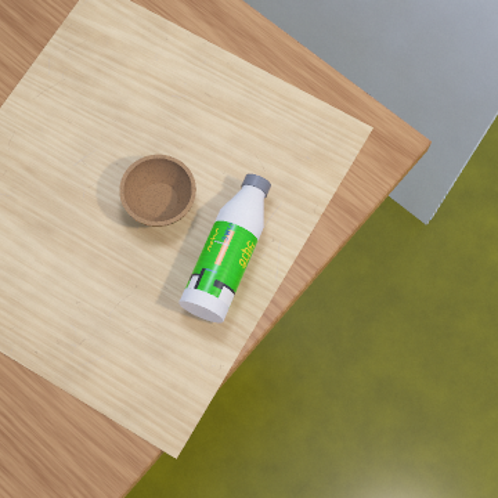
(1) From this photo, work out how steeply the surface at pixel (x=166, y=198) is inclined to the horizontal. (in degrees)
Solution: ~0 deg
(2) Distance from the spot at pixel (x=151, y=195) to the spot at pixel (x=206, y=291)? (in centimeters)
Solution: ~14.3 centimetres
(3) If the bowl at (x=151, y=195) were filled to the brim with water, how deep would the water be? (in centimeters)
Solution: ~3.0 centimetres
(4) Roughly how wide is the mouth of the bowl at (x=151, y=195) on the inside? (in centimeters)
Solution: ~7.3 centimetres
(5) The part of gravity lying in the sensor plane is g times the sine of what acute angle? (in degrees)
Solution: ~18 deg
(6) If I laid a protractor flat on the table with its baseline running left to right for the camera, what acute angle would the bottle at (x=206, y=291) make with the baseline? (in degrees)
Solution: ~68 deg
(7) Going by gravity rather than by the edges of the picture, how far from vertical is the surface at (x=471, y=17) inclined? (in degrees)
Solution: ~0 deg
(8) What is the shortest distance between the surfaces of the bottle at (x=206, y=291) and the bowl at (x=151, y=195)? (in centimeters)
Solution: ~2.9 centimetres
